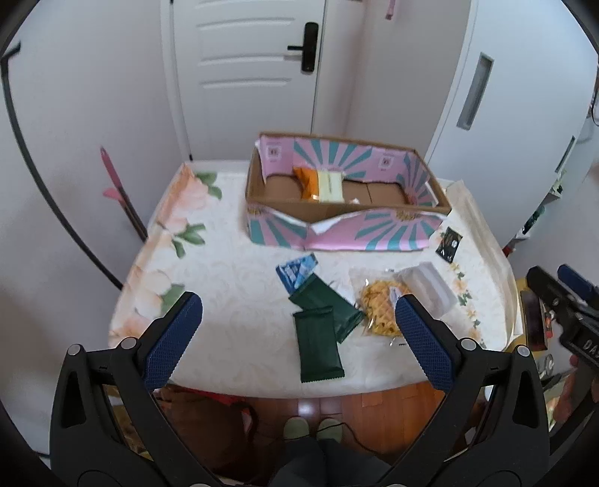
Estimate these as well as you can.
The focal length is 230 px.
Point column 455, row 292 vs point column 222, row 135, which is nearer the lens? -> point column 455, row 292
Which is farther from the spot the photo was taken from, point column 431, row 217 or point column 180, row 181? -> point column 180, row 181
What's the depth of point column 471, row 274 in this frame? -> 349 mm
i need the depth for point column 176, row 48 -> 775 mm
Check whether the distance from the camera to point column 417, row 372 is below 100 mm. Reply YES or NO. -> NO
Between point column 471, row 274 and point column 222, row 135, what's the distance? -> 1327 mm
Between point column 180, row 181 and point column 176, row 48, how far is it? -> 979 mm
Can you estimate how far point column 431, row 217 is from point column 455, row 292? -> 144 mm
